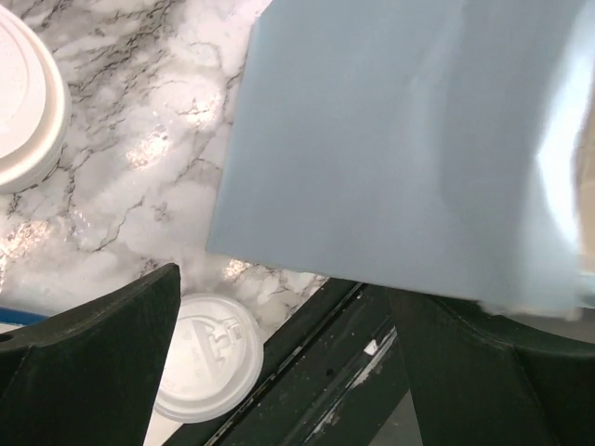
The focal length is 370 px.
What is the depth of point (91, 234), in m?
0.263
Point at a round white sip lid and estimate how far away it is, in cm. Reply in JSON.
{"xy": [216, 357], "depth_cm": 28.2}
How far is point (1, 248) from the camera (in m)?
0.239
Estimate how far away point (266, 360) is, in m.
0.325
